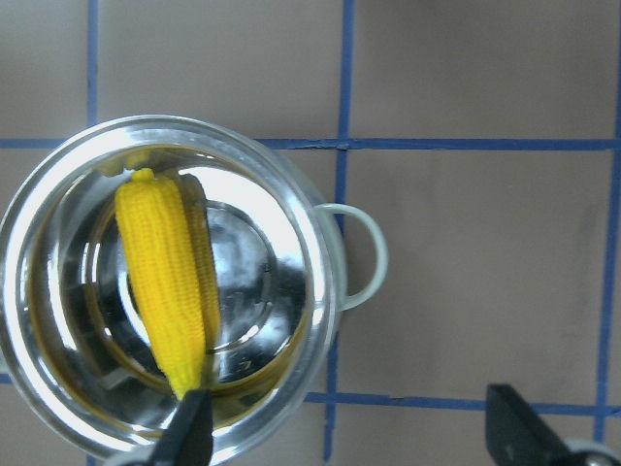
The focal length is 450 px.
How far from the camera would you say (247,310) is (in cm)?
39.4

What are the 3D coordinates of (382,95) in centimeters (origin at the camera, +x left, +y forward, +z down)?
(-6.5, 41.0, -12.6)

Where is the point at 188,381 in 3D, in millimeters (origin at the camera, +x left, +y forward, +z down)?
(98, 360, 117)

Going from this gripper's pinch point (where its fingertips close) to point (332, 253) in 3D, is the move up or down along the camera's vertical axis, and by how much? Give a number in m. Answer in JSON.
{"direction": "up", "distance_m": 0.045}

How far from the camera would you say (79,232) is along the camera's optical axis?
1.152ft

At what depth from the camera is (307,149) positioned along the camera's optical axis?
16.49 inches

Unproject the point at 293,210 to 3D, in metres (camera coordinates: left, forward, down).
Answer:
(0.012, 0.290, -0.016)

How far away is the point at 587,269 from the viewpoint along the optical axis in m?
0.401

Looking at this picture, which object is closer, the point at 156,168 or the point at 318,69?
the point at 156,168

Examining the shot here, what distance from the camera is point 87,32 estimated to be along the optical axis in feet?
1.421

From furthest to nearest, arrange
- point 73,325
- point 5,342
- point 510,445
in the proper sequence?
point 73,325 > point 5,342 > point 510,445

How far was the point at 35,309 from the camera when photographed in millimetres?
325

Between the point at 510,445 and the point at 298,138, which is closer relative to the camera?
the point at 510,445

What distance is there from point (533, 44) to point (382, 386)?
1.108 ft

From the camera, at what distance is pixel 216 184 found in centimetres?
38.2

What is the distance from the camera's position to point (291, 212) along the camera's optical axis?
0.955 feet

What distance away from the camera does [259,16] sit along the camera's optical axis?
0.416m

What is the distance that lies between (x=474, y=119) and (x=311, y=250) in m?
0.216

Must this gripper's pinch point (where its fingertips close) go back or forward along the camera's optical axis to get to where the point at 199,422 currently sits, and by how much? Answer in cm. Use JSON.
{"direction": "back", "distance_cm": 3.0}

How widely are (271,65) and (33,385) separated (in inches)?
12.72

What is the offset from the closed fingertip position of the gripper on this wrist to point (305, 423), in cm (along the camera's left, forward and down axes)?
(1.9, 27.4, 12.5)

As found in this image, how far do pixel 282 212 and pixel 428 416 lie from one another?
259 mm

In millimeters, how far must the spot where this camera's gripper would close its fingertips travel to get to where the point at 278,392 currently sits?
155

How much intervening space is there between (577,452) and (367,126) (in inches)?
13.49

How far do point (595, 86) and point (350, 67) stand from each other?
214 millimetres

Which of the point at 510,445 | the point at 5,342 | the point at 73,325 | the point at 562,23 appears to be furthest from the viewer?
the point at 562,23

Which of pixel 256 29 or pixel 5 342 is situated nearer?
pixel 5 342
